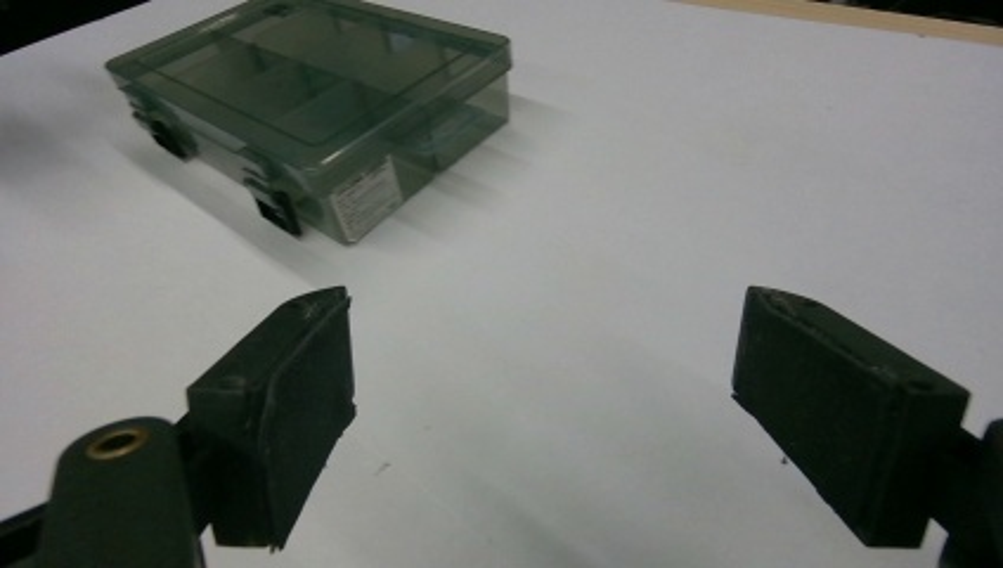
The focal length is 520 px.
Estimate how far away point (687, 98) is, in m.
0.29
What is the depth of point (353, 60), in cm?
27.9
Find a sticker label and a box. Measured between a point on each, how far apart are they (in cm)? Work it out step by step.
Sticker label: pixel (367, 197), depth ≈ 23.2 cm
Box: pixel (332, 98), depth ≈ 24.1 cm
Offset across the image ≈ 5.2 cm
Depth offset = 24.1 - 23.2 = 0.9 cm
Total distance = √(offset across the image² + depth offset²) = √(5.2² + 0.9²) = 5.3 cm
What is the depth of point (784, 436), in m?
0.09
